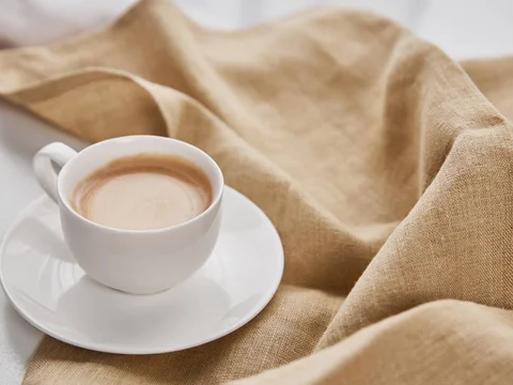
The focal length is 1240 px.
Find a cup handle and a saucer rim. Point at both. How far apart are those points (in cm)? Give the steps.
Cup handle: pixel (47, 166), depth ≈ 67.3 cm
Saucer rim: pixel (155, 350), depth ≈ 59.3 cm
Gap in the image plane ≈ 11.2 cm
Depth gap = 67.3 - 59.3 = 8.0 cm
Distance = √(gap in the image plane² + depth gap²) = √(11.2² + 8.0²) = 13.8 cm
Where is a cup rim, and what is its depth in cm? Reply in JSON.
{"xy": [149, 230], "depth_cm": 60.5}
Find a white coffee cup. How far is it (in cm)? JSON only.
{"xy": [129, 246], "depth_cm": 60.1}
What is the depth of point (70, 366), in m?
0.59
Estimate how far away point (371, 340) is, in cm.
54.1
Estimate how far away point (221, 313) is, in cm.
62.5
